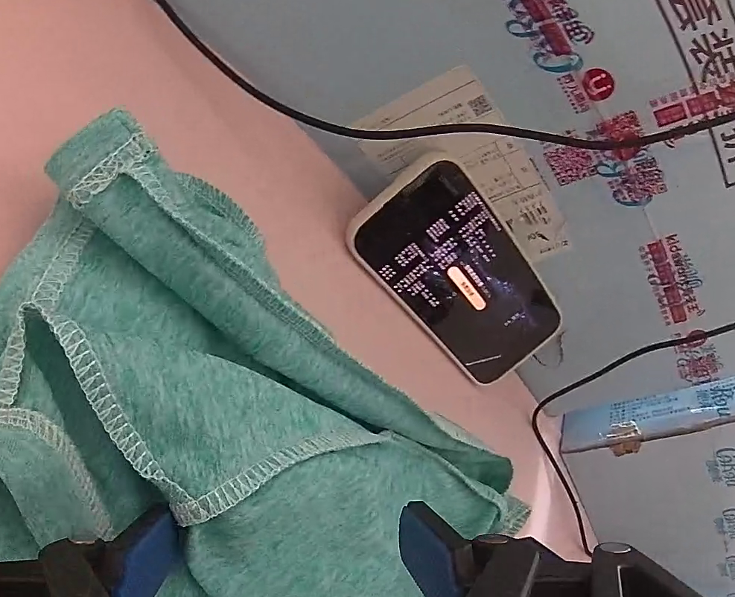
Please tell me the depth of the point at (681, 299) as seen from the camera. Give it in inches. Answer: 12.6
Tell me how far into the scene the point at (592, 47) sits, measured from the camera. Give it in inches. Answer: 8.7
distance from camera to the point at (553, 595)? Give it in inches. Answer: 3.2
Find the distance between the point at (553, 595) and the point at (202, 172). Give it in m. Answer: 0.201
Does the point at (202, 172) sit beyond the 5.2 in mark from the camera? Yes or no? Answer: yes
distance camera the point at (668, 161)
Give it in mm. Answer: 256
